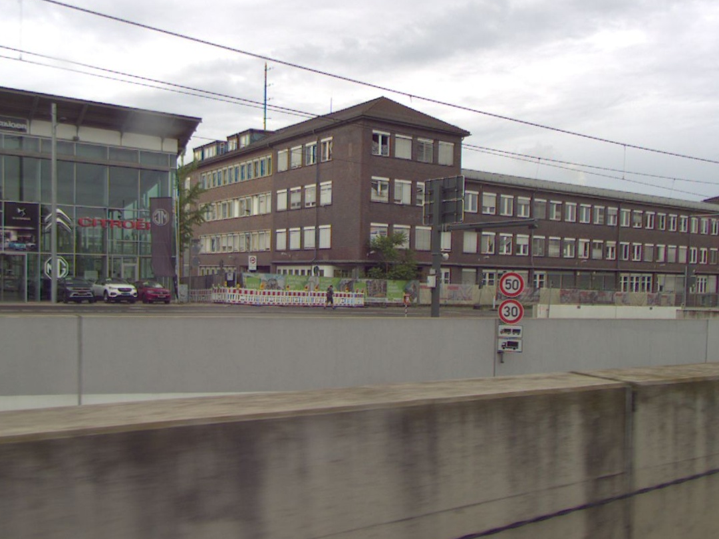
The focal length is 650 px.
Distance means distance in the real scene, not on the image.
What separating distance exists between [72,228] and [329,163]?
25.8m

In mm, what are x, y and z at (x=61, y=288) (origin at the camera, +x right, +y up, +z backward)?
(-17126, -1043, -35734)

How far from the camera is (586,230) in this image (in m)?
79.7

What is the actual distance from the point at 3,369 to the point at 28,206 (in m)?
32.8

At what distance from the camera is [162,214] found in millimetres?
40149

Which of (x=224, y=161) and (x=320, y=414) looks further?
(x=224, y=161)

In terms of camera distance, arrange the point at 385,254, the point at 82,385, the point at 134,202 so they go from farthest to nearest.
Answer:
the point at 385,254 → the point at 134,202 → the point at 82,385

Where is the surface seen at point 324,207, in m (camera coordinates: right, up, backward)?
(-3.29, 5.45, -59.96)

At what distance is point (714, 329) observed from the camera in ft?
79.3

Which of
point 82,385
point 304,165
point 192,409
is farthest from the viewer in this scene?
point 304,165

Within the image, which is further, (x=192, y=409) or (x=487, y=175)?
(x=487, y=175)

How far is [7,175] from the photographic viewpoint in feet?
139

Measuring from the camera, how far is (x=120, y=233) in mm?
42440

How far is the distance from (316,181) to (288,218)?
17.7 feet

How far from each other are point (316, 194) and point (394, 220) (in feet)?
25.2

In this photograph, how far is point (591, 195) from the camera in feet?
263

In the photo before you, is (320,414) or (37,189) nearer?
(320,414)

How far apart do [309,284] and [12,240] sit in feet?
69.5

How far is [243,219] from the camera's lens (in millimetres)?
72091

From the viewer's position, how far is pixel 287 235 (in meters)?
64.8

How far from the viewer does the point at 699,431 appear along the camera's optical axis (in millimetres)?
3613

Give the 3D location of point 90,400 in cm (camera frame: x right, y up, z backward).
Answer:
(-457, -214, -1057)

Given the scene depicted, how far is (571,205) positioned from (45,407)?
74.1 m
